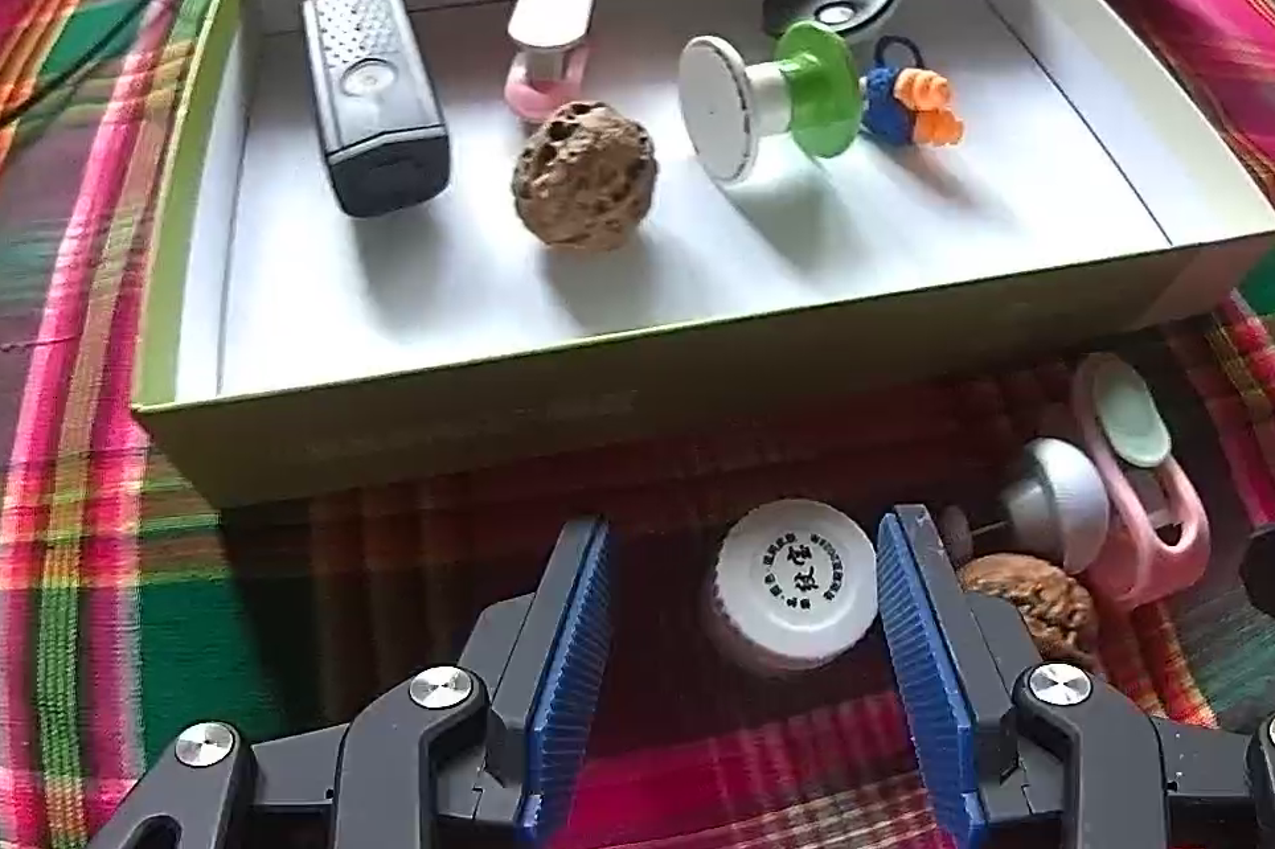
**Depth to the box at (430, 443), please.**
roughly 125mm

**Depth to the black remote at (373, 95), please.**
roughly 155mm

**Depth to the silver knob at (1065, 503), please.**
roughly 131mm

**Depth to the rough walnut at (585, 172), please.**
roughly 149mm

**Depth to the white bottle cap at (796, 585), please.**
roughly 124mm

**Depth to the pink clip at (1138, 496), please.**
roughly 139mm

